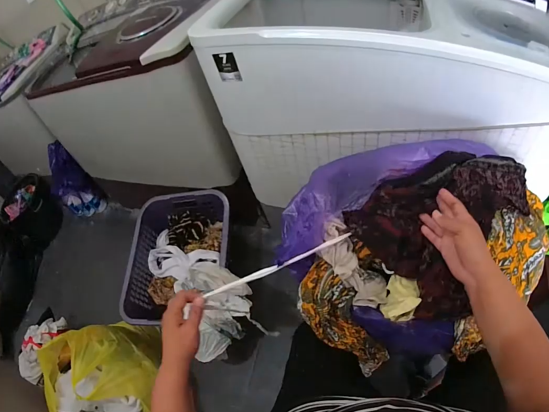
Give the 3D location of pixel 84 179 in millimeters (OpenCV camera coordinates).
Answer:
(-1072, -164, 1583)

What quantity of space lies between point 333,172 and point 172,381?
473 mm

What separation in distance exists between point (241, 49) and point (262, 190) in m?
0.567

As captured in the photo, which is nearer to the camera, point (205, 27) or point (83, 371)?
point (205, 27)

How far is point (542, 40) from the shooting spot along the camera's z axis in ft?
1.558

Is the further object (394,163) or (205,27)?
(205,27)

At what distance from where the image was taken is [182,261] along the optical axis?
45.99 inches

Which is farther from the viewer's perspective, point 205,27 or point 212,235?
point 212,235

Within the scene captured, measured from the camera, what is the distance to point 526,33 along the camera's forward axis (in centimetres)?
49.7

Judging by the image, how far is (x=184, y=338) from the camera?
433mm

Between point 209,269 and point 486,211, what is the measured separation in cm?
83.9

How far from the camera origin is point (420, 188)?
0.473 meters

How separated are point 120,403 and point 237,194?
1.023 m

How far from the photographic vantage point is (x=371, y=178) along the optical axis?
21.41 inches

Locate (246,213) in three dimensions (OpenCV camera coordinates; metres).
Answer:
(-0.133, 0.036, 1.508)

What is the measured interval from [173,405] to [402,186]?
0.482 meters

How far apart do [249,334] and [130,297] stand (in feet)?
1.643

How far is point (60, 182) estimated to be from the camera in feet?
5.005

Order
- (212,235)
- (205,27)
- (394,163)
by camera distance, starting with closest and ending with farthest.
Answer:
(394,163), (205,27), (212,235)

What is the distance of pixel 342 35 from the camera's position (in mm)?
523

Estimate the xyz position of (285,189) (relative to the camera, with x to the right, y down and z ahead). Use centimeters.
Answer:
(3.4, -5.2, 103.0)

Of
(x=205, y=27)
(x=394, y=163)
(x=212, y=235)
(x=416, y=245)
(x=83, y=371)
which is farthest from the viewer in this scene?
(x=212, y=235)

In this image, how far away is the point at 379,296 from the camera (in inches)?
21.40
